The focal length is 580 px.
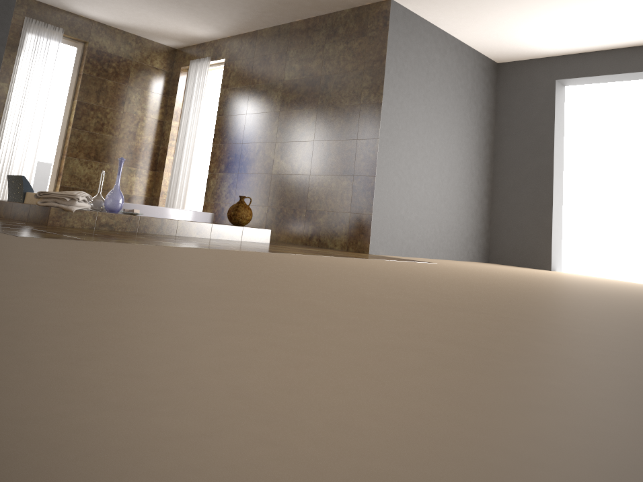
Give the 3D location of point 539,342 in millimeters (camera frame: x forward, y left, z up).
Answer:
(1168, -410, -185)

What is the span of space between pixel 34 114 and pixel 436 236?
15.9 ft

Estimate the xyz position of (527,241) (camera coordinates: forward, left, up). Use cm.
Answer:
(687, -238, 1)

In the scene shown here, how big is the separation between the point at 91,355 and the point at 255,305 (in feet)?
1.83

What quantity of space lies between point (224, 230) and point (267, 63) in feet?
8.42

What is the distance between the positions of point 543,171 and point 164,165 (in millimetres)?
4876

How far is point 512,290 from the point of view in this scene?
2585 millimetres

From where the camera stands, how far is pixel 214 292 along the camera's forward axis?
137 centimetres

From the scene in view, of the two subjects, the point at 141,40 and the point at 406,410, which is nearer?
the point at 406,410

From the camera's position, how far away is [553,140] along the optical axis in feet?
21.9

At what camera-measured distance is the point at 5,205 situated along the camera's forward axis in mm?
4462

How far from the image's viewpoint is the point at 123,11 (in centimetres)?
661

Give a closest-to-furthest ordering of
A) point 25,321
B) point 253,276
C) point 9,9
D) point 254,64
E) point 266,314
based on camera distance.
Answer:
1. point 25,321
2. point 266,314
3. point 253,276
4. point 9,9
5. point 254,64

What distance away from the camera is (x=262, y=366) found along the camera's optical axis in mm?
727

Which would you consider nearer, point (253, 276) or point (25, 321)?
point (25, 321)

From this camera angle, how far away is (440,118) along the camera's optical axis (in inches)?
245

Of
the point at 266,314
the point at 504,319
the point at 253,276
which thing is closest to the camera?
the point at 266,314

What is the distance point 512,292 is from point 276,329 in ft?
5.71

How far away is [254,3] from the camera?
234 inches

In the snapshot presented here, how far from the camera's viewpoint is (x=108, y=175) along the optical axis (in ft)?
24.8

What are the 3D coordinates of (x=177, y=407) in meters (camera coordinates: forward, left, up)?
(0.55, 0.12, -0.14)

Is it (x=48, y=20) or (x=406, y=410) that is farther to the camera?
(x=48, y=20)

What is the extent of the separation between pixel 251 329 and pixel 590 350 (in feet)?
2.07
